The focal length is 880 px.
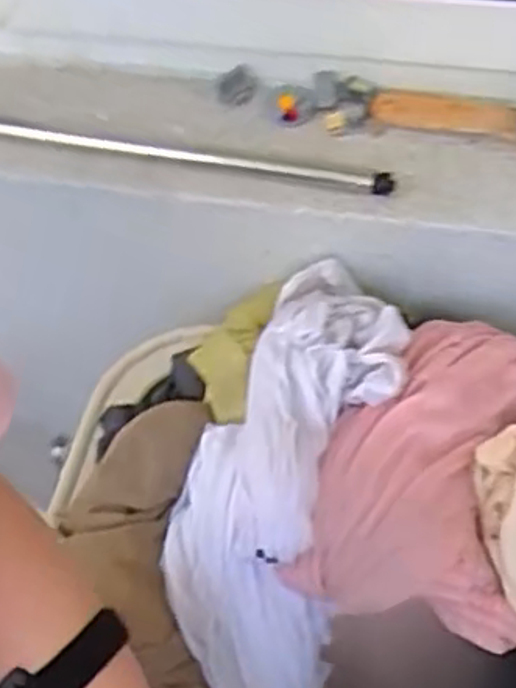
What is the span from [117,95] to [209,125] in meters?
0.089

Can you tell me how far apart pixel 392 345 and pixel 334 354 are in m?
0.042

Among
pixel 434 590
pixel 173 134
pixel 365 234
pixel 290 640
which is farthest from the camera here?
pixel 173 134

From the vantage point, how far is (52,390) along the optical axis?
0.927 metres

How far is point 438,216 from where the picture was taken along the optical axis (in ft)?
2.193

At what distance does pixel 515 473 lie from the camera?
585 millimetres

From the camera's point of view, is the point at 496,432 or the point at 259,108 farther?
the point at 259,108

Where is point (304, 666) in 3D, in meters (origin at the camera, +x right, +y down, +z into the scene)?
(0.033, 0.223, 0.620)

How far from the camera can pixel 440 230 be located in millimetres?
673

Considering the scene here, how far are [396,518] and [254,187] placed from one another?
0.937 ft

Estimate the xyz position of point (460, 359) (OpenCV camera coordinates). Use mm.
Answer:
(144, 11, 621)

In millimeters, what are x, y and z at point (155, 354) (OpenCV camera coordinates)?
(-88, 9, 774)

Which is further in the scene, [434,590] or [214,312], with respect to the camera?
[214,312]

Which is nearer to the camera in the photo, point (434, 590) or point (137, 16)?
point (434, 590)

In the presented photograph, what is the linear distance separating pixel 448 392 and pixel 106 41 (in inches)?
16.56

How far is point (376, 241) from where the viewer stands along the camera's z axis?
0.705 metres

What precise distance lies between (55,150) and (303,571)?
40.1 cm

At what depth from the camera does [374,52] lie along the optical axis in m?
0.706

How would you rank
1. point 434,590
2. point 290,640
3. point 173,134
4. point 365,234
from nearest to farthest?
point 434,590
point 290,640
point 365,234
point 173,134

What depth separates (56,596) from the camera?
16.99 inches

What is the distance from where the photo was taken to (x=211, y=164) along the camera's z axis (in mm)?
708

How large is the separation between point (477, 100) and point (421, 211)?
11.6cm

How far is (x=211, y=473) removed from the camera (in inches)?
25.28
